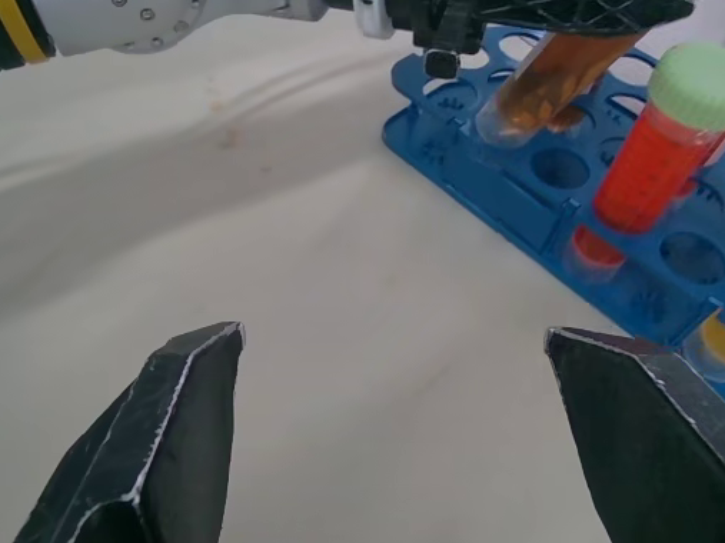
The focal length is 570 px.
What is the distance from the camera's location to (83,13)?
204 mm

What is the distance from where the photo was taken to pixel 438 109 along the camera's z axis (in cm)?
28.9

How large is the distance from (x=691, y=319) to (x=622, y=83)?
13.7cm

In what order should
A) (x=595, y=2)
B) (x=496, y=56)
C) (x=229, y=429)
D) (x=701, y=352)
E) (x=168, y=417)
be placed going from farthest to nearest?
(x=496, y=56)
(x=701, y=352)
(x=595, y=2)
(x=229, y=429)
(x=168, y=417)

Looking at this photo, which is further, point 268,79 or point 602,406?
point 268,79

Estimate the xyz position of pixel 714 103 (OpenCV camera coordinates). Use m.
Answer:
(0.119, -0.057, 0.191)

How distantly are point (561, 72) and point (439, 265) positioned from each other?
105 millimetres

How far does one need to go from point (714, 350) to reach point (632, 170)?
0.288ft

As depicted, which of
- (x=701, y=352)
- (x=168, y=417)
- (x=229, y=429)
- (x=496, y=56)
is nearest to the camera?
(x=168, y=417)

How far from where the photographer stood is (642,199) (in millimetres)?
235

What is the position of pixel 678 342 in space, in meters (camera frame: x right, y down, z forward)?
(0.142, 0.032, 0.253)

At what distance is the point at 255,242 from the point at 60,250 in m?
0.095

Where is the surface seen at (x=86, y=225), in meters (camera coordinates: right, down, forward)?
(-0.140, -0.024, 0.284)

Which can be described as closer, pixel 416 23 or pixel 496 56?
pixel 416 23

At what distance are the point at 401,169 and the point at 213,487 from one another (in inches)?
10.35

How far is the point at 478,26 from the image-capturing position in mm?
219

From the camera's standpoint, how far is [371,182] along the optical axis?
316 mm

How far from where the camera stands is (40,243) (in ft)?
0.904

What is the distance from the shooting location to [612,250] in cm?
26.3

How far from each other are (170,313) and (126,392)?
198mm

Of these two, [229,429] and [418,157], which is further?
[418,157]

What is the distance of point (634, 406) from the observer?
0.247ft

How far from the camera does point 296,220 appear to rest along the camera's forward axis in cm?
29.7
